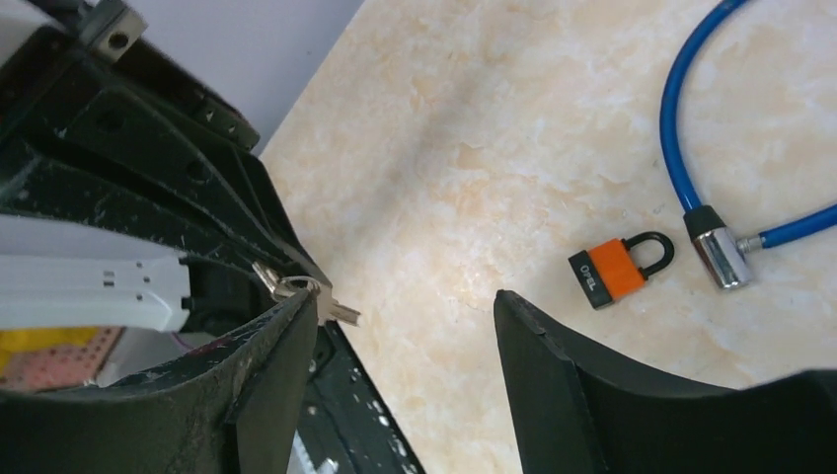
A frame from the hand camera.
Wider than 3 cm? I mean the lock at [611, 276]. yes
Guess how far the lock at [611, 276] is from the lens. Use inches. 12.7 in
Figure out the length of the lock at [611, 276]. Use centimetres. 7.3 cm
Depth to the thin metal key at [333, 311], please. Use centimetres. 20.7 cm
